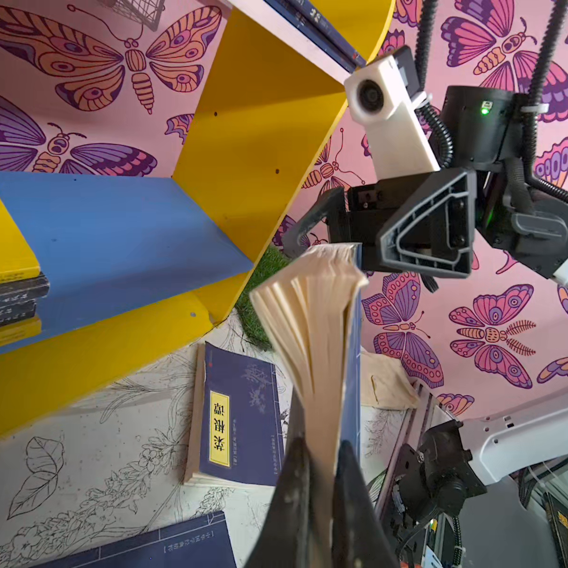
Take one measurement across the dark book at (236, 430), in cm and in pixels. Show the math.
Actual size ≈ 18.3 cm
Opposite edges: (231, 485), (245, 356)
Size in the image = √((245 − 231)² + (485 − 356)²) = 130 px
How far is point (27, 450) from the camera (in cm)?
30.3
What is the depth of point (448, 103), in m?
0.27
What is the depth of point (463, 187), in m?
0.20
